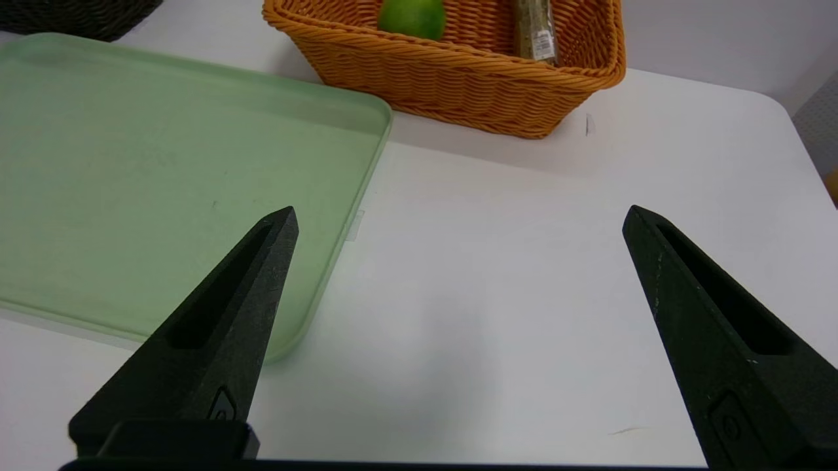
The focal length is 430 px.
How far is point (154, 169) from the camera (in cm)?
34.0
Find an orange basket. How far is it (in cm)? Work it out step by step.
Position in the image: (458, 72)
Edge pixels: (315, 69), (624, 69)
Size in pixels = 624 - 315 = 309 px
Physical size ≈ 26.1 cm
Distance from the camera = focal length · physical size / size in pixels = 430 · 26.1 / 309 = 36.3 cm
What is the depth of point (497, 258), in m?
0.315
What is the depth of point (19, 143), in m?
0.344
